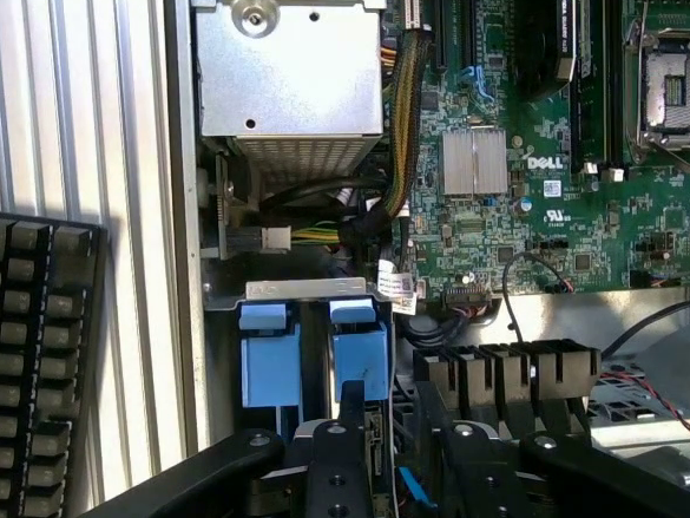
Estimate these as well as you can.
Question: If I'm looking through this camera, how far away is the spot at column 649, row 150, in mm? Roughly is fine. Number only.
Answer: 328

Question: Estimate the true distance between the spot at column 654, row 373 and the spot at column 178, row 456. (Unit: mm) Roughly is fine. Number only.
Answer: 328

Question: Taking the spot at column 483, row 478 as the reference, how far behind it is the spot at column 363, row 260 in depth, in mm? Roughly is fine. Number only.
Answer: 176

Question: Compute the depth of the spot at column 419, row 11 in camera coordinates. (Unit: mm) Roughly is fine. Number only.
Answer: 302

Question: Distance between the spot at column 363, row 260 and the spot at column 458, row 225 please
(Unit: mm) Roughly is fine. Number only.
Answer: 91

